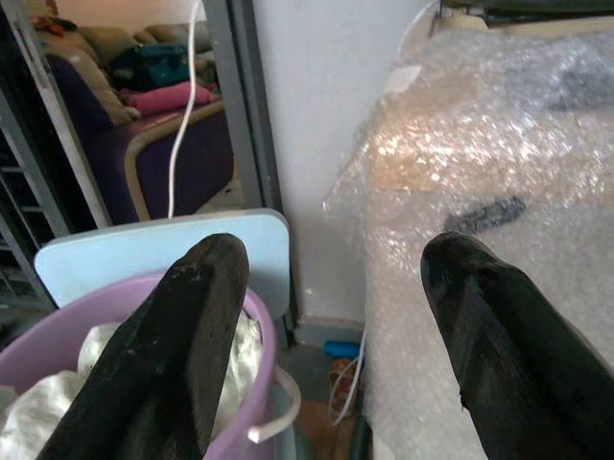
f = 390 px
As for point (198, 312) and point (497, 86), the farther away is point (497, 86).
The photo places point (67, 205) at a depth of 48.3in.
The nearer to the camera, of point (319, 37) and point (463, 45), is point (463, 45).
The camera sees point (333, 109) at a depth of 32.8in.
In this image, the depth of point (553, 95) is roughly 9.7in.
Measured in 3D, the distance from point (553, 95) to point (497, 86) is 1.3in.
